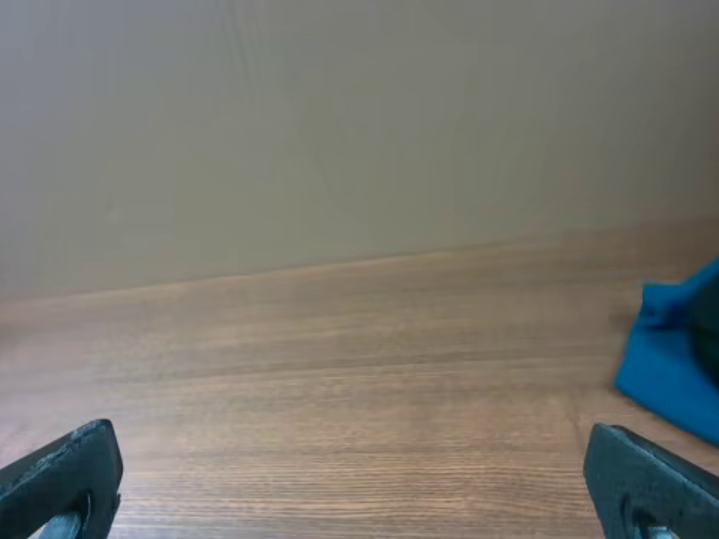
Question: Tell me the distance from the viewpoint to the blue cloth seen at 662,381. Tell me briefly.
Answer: 34.6 centimeters.

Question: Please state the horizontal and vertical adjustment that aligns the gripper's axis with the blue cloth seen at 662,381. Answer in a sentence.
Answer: To center the blue cloth seen at 662,381 on the tool axis, the gripper moves 21.3 centimeters right and 14.7 centimeters down.

